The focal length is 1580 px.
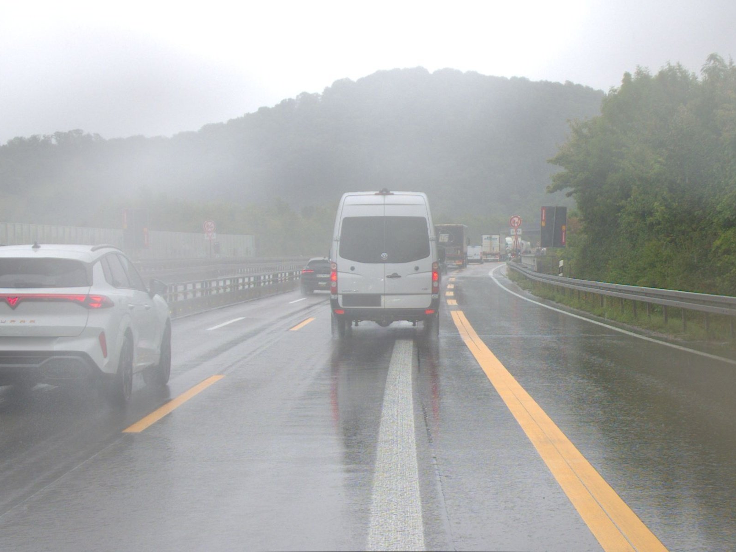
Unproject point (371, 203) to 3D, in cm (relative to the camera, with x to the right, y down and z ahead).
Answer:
(7, -125, 2745)

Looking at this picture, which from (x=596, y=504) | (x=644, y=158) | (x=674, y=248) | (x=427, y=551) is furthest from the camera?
(x=644, y=158)

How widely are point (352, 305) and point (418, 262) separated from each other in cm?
138

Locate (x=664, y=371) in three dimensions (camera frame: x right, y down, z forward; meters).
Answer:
(4.49, 1.44, 23.85)

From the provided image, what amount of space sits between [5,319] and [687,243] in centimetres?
4375

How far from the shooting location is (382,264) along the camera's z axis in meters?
27.4

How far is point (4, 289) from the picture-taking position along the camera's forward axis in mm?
14085

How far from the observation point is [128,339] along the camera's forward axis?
1444cm

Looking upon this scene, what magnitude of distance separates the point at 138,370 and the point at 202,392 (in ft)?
6.33

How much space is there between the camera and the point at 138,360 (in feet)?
49.3

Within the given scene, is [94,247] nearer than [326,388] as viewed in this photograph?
Yes

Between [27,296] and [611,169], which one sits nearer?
[27,296]

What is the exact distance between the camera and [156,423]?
46.4 feet

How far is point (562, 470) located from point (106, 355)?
484 centimetres

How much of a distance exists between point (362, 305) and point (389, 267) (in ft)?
2.65

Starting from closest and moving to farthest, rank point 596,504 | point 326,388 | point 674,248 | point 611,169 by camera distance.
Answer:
1. point 596,504
2. point 326,388
3. point 674,248
4. point 611,169

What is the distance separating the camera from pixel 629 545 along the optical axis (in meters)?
8.23

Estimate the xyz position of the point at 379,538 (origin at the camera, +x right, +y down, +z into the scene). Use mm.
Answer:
(61, 1396, 8426)

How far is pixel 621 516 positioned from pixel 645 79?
64651 millimetres

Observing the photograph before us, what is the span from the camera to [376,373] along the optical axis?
27.4 meters

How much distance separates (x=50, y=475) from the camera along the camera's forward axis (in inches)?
550

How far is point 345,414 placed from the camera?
27.3 meters
